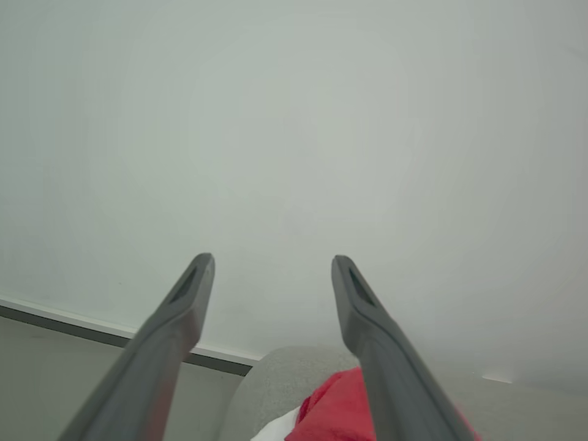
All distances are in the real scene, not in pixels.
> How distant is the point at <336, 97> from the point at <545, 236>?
~44.9 cm
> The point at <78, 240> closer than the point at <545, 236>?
no
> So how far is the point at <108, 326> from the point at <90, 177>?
~38.3 cm
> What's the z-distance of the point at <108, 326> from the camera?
~71.8 cm
